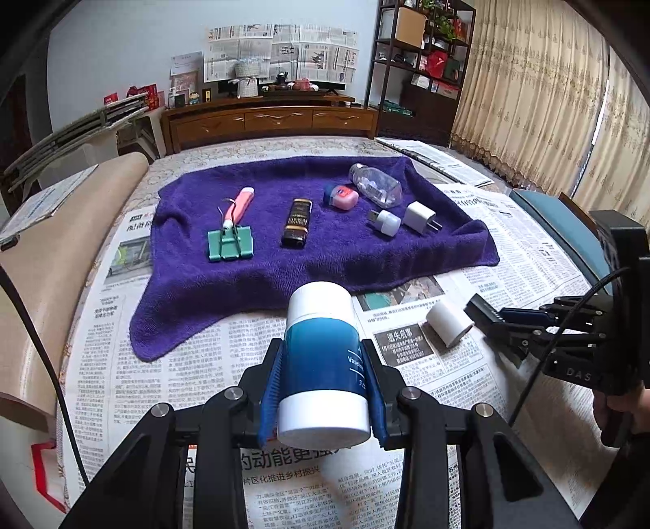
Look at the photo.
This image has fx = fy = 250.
<question>What is the depth value of the surface at (194,370)?</question>
<answer>about 6.0 inches</answer>
<question>Tell me the distance from the viewpoint to the surface at (255,427).</question>
<answer>about 2.5 inches</answer>
<question>Tell me the distance from the viewpoint to the wooden sideboard at (267,121).</question>
<answer>about 66.5 inches</answer>
<question>Which one's further back, the purple towel at (325,260) or the dark lighter at (297,223)?</question>
<answer>the dark lighter</answer>
